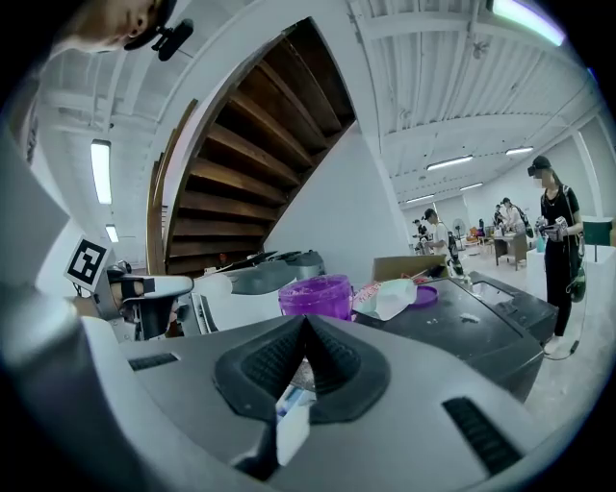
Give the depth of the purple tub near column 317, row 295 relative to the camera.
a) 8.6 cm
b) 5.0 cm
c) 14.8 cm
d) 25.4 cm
d)
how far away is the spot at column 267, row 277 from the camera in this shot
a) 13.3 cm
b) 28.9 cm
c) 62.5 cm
c)
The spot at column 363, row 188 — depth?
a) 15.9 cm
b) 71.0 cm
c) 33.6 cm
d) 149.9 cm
d)
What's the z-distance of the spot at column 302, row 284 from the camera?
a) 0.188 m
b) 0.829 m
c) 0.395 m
c)
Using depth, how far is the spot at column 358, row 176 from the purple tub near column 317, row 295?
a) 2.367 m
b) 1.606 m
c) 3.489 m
b)
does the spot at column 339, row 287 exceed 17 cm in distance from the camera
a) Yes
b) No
a)
